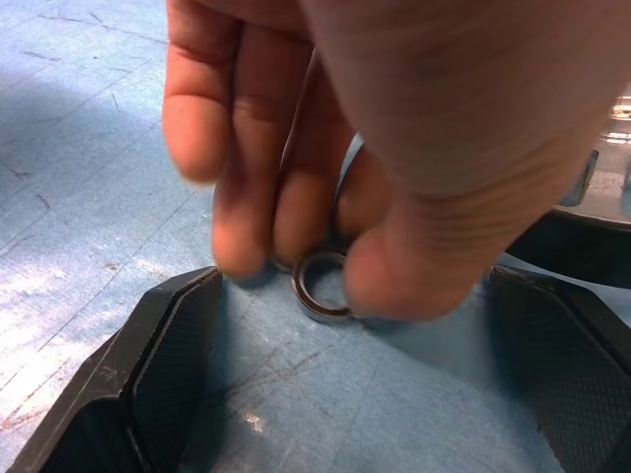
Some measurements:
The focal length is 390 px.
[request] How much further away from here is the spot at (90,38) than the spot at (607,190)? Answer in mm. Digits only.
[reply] 105
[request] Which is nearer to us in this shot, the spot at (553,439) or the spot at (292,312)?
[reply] spot at (553,439)
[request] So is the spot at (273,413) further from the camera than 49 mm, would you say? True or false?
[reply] True.
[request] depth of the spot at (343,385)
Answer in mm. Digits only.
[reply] 90
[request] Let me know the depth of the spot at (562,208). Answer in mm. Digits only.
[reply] 82
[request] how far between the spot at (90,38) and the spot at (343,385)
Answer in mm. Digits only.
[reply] 202
